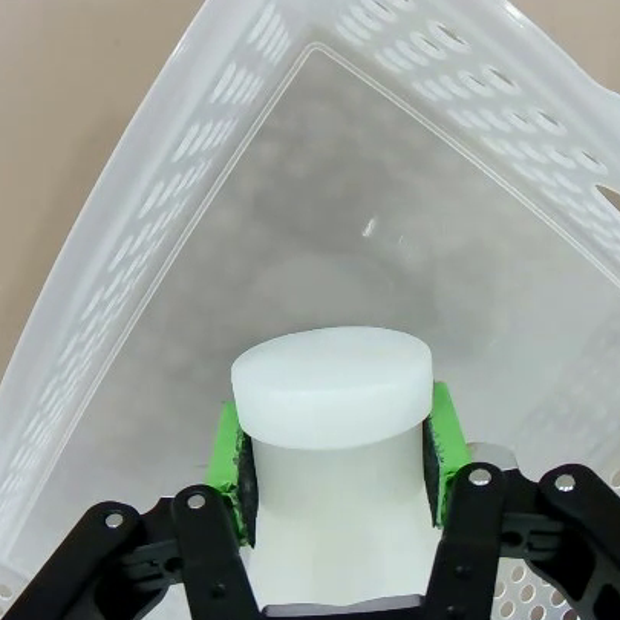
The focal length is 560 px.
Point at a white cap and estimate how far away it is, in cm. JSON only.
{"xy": [340, 386], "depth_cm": 12.0}
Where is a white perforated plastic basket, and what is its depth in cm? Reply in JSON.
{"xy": [362, 144], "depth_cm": 15.4}
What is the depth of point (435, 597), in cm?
7.5
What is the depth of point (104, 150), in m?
0.154
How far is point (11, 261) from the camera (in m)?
0.163
